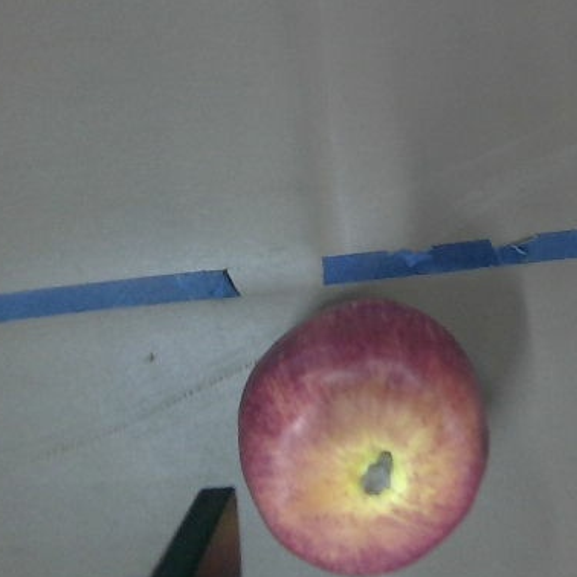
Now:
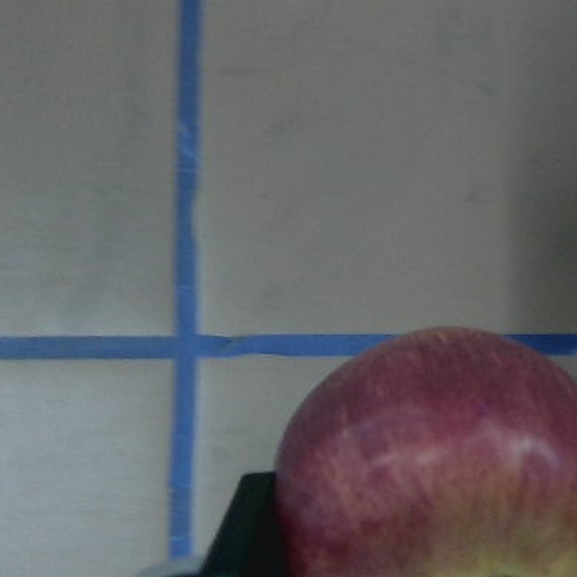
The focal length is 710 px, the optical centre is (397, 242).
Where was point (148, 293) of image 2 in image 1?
out of view
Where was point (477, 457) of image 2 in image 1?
moved
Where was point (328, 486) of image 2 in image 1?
moved
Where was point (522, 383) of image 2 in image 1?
moved
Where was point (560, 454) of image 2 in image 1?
moved
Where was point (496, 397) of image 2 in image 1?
moved
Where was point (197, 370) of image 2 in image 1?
out of view
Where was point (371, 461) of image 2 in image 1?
moved
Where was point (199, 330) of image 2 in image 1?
out of view
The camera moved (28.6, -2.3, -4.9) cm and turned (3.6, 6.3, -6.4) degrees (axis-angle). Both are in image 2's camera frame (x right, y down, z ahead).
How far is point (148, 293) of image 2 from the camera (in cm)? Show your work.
Match in image 1: out of view, so can't triangulate
Estimated depth ≈ 30.8 cm
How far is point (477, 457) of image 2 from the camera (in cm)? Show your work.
Match in image 1: it moved, so can't triangulate
Estimated depth ≈ 12.8 cm
